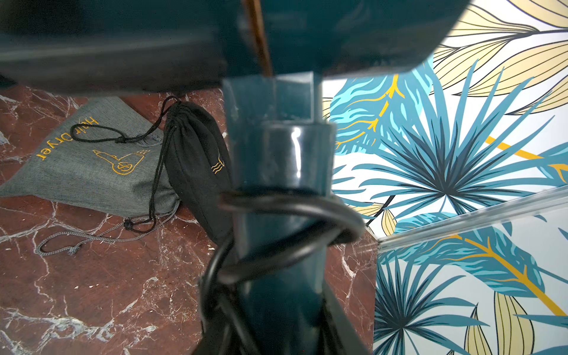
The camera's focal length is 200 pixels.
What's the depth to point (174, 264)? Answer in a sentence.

From the lens, point (174, 264) is about 0.355 meters away.

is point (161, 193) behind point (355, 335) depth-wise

Yes.

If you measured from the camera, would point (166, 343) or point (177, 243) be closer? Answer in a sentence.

Between point (166, 343) and point (177, 243), the lens is nearest to point (166, 343).

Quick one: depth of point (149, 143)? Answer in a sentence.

The distance between the lens and point (149, 143) is 0.363 meters.

